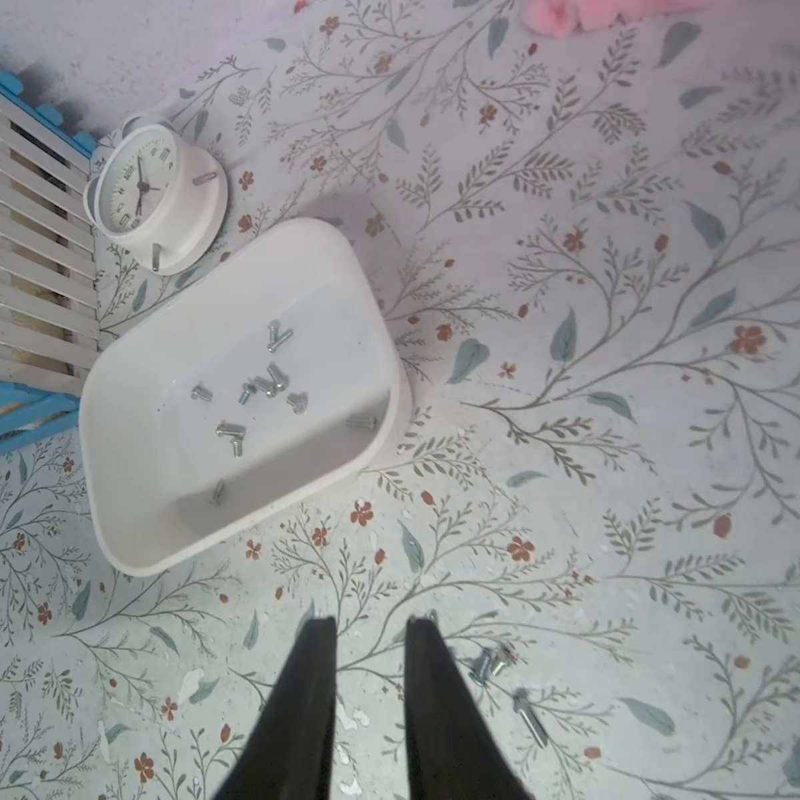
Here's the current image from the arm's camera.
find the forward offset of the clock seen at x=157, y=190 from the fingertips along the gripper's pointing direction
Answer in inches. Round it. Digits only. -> 14
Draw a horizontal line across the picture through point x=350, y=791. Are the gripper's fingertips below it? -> no
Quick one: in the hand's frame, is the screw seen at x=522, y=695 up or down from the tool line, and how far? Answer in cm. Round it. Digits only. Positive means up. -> -17
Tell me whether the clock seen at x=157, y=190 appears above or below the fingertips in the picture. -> above
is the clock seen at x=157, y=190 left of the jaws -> yes
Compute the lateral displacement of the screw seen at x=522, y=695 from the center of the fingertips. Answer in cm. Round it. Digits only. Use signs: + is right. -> +9
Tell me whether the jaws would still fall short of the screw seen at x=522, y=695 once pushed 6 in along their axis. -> no
